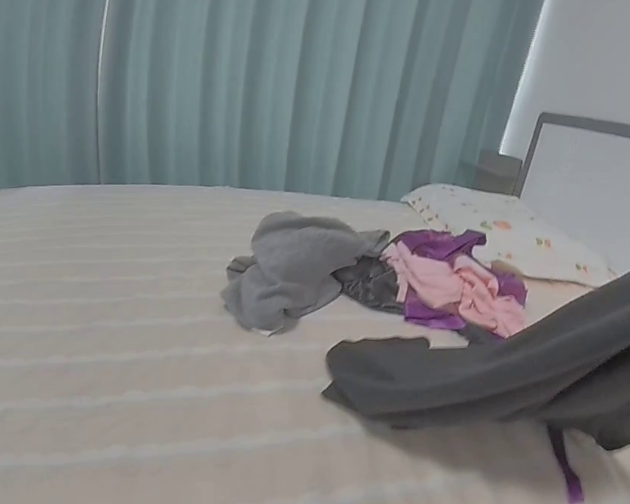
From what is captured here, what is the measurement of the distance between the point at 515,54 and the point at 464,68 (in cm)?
24.0

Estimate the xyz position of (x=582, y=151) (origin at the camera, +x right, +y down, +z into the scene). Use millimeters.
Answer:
(802, -373, 1076)

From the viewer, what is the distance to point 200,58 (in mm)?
1585

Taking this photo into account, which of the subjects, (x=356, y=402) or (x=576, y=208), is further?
(x=576, y=208)

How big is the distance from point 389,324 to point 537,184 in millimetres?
1066

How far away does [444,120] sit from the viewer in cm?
171.2

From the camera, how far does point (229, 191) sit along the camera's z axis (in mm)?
1346

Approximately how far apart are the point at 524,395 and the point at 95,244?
0.831 m

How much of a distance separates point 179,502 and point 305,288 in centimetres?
34.9

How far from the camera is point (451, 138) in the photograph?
1.744m

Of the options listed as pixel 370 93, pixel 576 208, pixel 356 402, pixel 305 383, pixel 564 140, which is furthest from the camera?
pixel 370 93

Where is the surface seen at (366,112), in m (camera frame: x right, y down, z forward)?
(0.190, -0.585, 1.674)

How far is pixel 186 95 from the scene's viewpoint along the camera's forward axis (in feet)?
5.357

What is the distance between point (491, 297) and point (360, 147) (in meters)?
1.267

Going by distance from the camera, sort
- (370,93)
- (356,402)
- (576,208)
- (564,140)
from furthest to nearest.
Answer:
(370,93)
(564,140)
(576,208)
(356,402)

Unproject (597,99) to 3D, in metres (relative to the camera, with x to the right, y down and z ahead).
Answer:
(0.838, -0.558, 1.054)

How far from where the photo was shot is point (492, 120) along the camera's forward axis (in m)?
1.693

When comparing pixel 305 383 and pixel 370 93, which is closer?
pixel 305 383

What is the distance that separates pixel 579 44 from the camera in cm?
119.0

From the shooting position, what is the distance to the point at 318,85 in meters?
1.634

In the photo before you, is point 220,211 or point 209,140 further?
point 209,140

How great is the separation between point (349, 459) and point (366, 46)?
64.14 inches

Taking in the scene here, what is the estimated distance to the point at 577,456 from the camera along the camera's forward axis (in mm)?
305
